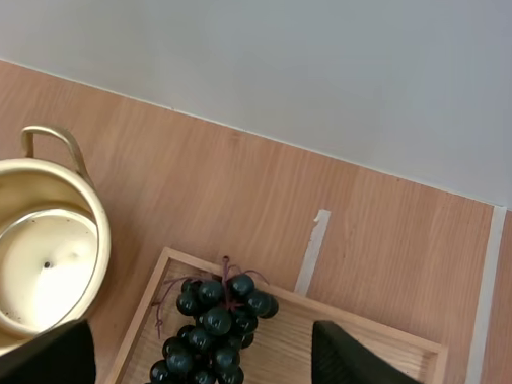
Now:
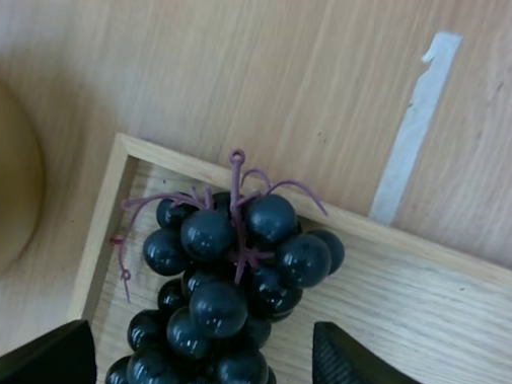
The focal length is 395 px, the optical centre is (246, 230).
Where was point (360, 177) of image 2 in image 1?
[287, 275]
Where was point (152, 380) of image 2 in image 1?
[180, 361]
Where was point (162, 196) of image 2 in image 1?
[185, 277]
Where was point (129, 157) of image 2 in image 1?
[169, 258]
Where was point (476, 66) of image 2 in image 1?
[338, 224]
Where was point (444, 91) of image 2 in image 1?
[325, 234]
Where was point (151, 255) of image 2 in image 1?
[180, 303]
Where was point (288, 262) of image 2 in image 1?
[250, 303]
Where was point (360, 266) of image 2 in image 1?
[289, 321]
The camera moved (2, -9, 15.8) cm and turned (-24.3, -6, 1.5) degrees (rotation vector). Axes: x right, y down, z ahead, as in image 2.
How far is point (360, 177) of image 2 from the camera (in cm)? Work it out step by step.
Same point in image 1: (287, 275)
Lens distortion: small
Without the rotation = (287, 275) rotated by (24.3, 6, -1.5) degrees = (332, 101)
Shift in y = 101 - 177 = -76 px
Pixels from centre = 101 - 230 = -129 px
Depth = (focal length * move down - pixels from centre * move ahead) / shift = (395 * (-9) - (-129) * 15.8) / (-76) = (-3555 - (-2038.2)) / (-76) = -1516.8 / (-76) = 20.0 cm
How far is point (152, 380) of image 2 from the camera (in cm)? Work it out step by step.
Same point in image 1: (180, 361)
Lens distortion: small
Without the rotation = (180, 361) rotated by (24.3, 6, -1.5) degrees = (226, 189)
Shift in y = 189 - 380 = -191 px
Pixels from centre = 189 - 230 = -41 px
Depth = (focal length * move down - pixels from centre * move ahead) / shift = (395 * (-9) - (-41) * 15.8) / (-191) = (-3555 - (-647.8)) / (-191) = -2907.2 / (-191) = 15.2 cm
